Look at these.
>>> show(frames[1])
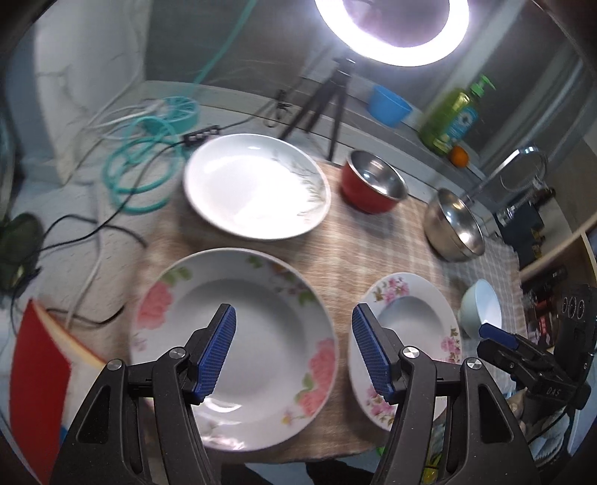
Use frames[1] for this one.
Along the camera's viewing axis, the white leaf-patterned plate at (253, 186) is 11.4 inches out.
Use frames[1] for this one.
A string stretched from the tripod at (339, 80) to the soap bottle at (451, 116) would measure 13.1 inches.
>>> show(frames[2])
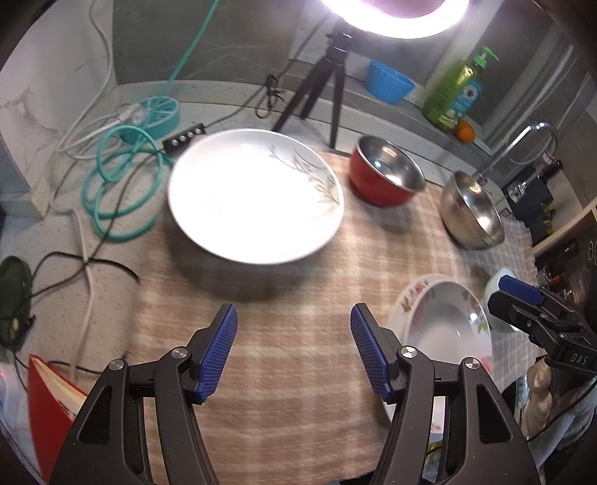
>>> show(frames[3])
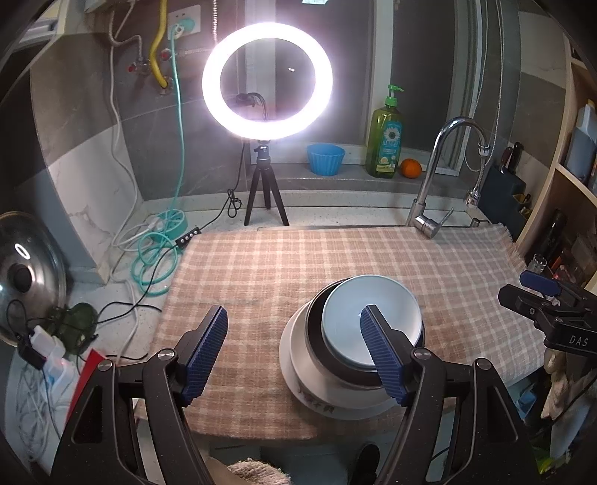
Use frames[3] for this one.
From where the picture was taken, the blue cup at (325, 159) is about 22.7 inches away.
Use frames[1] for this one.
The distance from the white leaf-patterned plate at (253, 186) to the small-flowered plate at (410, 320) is 10.8 inches.
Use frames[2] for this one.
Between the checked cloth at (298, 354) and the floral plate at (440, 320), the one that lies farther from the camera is the floral plate.
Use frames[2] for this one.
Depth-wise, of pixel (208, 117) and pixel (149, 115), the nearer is pixel (149, 115).
